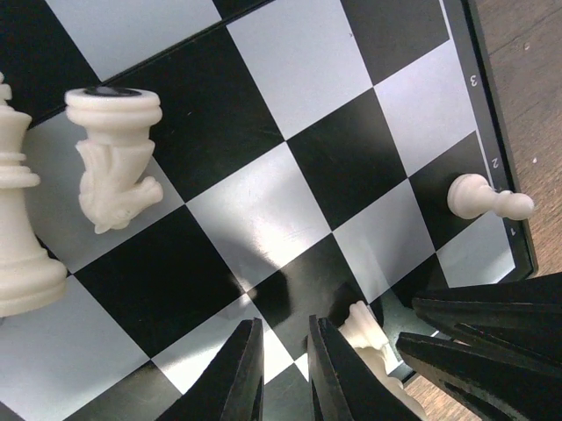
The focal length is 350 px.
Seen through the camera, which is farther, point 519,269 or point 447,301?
point 519,269

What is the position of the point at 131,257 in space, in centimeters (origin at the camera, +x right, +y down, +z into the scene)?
(-3.9, 1.1, 8.7)

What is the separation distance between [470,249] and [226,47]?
11.1cm

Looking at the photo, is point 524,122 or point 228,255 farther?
point 524,122

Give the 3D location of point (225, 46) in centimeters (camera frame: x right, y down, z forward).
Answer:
(-1.4, -4.1, 8.3)

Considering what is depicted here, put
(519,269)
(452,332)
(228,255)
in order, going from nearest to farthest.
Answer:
1. (228,255)
2. (452,332)
3. (519,269)

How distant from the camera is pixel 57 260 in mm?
75

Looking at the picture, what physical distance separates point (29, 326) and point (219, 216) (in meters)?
0.053

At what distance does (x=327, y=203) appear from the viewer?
103 millimetres

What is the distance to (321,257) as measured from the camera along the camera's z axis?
107 mm

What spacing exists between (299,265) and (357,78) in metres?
0.057

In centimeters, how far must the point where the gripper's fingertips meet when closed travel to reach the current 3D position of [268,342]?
1.4

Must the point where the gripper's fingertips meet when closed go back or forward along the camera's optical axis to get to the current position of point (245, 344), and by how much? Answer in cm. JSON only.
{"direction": "back", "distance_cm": 1.9}

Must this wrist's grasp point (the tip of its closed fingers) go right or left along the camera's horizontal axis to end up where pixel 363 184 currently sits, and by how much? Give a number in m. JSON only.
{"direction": "right", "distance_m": 0.024}

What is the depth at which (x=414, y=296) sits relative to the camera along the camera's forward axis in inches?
4.72

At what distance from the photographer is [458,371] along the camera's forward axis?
0.293 ft

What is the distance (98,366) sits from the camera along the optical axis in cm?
9.0

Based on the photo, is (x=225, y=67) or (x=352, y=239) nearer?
(x=225, y=67)

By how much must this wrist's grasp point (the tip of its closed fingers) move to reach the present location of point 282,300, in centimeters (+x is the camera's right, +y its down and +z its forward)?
(-0.1, -0.8, 1.0)

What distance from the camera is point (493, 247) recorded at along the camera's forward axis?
0.443 feet

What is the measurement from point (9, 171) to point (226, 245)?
0.164 ft

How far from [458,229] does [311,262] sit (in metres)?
0.060

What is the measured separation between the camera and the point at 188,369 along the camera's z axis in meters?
0.099

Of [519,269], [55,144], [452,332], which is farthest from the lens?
[519,269]

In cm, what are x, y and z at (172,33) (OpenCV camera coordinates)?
(-2.6, -4.2, 7.9)

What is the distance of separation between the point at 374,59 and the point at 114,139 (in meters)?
0.073

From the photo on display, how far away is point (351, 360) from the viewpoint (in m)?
0.068
